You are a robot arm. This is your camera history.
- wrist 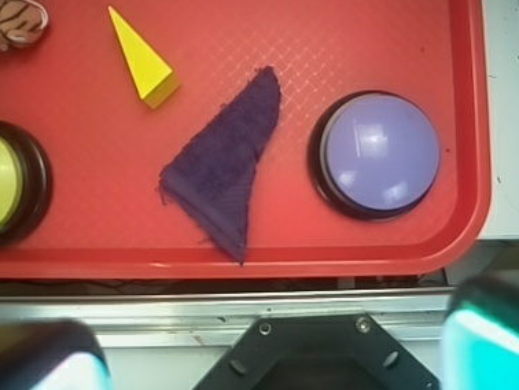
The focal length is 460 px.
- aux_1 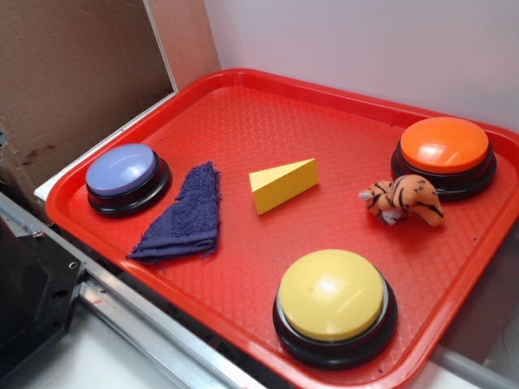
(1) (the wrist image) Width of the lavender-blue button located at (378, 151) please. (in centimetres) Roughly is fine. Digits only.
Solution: 8
